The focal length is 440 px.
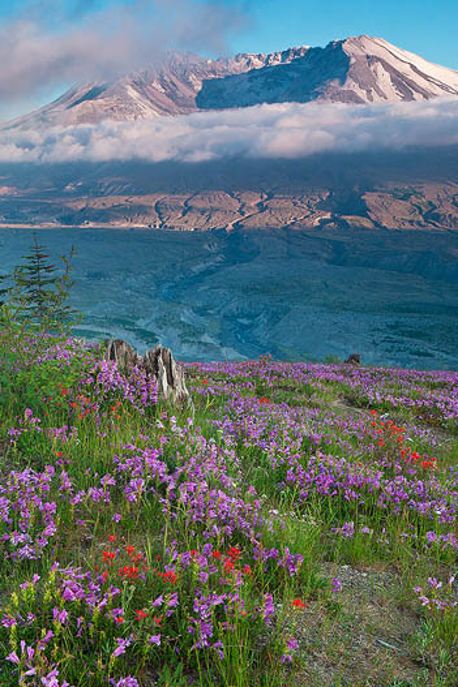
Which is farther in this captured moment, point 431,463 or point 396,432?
point 396,432

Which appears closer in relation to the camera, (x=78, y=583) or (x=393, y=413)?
(x=78, y=583)

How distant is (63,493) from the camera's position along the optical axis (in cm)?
440

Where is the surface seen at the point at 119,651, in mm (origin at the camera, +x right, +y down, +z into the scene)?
(-621, 1755, 2505)

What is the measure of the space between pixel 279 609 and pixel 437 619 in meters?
1.27

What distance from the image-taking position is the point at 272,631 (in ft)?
10.1

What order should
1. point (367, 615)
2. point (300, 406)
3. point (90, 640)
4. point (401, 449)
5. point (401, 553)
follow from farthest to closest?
point (300, 406)
point (401, 449)
point (401, 553)
point (367, 615)
point (90, 640)

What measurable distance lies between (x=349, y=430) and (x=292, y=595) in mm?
5560

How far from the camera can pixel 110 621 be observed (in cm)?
290

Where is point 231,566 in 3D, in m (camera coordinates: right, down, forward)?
(0.02, 1.61, 3.15)

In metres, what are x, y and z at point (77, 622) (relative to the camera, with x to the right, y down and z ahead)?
(-0.97, 1.80, 2.84)

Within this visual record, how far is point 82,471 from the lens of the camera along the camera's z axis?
4.84 metres

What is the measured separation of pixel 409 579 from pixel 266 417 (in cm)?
416

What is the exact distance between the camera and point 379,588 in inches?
156

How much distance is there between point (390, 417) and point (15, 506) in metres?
9.03

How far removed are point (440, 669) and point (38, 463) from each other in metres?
4.36

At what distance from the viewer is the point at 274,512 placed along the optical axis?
4.43 m

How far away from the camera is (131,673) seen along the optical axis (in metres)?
2.78

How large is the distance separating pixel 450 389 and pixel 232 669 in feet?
49.6

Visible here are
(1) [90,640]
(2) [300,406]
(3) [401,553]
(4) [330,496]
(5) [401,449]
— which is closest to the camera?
(1) [90,640]

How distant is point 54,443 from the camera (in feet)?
16.7

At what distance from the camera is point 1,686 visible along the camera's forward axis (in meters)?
2.59
